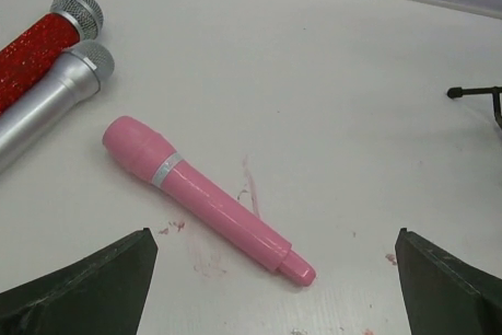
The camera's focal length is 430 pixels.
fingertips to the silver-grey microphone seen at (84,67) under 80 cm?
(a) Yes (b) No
(a)
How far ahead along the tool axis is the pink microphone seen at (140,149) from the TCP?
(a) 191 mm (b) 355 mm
(a)
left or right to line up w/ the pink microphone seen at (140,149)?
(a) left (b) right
(a)
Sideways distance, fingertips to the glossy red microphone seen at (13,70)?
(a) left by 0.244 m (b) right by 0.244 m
(a)
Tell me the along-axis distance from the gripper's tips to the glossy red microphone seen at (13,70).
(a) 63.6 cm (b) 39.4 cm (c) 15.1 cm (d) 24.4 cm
(d)
